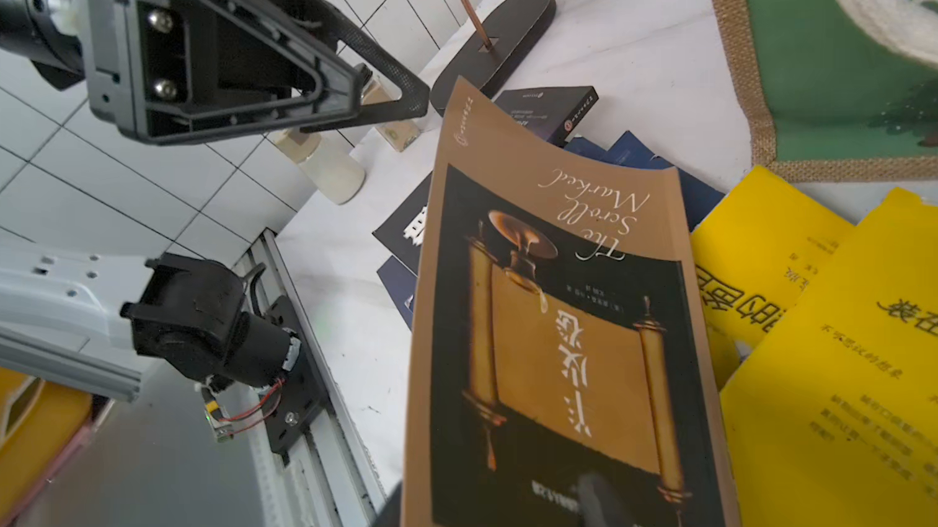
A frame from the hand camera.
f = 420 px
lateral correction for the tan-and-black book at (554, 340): right
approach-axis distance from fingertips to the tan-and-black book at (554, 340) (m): 0.05
